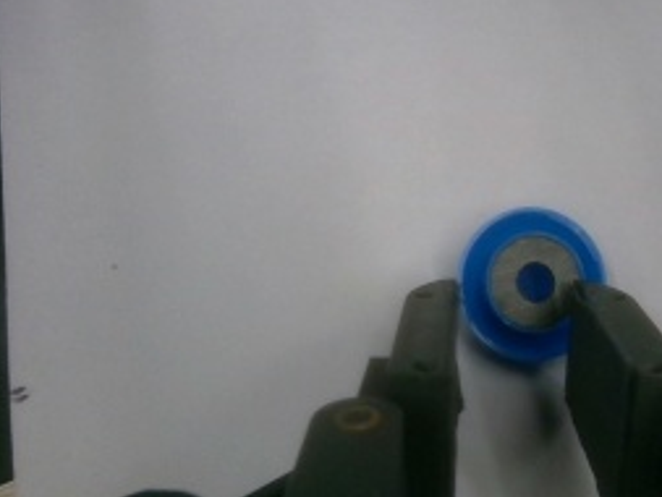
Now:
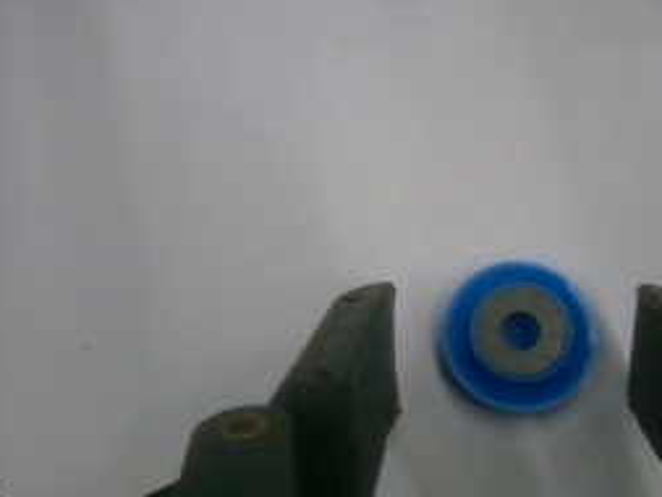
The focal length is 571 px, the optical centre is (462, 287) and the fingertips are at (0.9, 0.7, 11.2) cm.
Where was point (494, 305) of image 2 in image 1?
[510, 256]
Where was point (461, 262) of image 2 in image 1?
[480, 208]
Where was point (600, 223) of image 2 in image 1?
[617, 168]
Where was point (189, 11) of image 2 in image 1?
out of view
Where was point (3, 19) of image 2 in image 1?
out of view
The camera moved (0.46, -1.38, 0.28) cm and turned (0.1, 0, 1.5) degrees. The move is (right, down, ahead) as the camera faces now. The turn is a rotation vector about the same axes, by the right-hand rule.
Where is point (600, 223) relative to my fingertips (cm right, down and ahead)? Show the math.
Same point in image 1: (617, 168)
Lens distortion: small
With the camera's turn undone = (617, 168) rotated by (-0.1, 0, -1.5) degrees = (614, 165)
Parallax in y = 165 − 223 = -58 px
Pixels from centre = 165 − 287 = -122 px
Depth = (focal length × move down − pixels from centre × move ahead) / parallax = (571 × (-1.38) − (-122) × 0.28) / (-58) = (-787.98 − (-34.16)) / (-58) = -753.82 / (-58) = 13.0 cm
Right of the camera = (x − centre x) × depth / focal length = (600 − 462) × 13.0 / 571 = 3.1 cm
Down from the camera = (y − centre y) × depth / focal length = (223 − 287) × 13.0 / 571 = -1.5 cm
Offset = (right, down, depth) − fingertips = (3.1, -1.5, 13.0) − (0.9, 0.7, 11.2) = (2.2, -2.2, 1.8) cm
Is that point where the fingertips would close? no
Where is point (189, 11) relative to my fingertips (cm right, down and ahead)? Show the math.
Same point in image 1: out of view, so can't triangulate
Depth ≈ 13.8 cm
Right of the camera = (x − centre x) × depth / focal length = (189 − 462) × 13.8 / 571 = -6.6 cm
Down from the camera = (y − centre y) × depth / focal length = (11 − 287) × 13.8 / 571 = -6.7 cm
Offset = (right, down, depth) − fingertips = (-6.6, -6.7, 13.8) − (0.9, 0.7, 11.2) = (-7.5, -7.4, 2.6) cm
Is that point where the fingertips would close? no
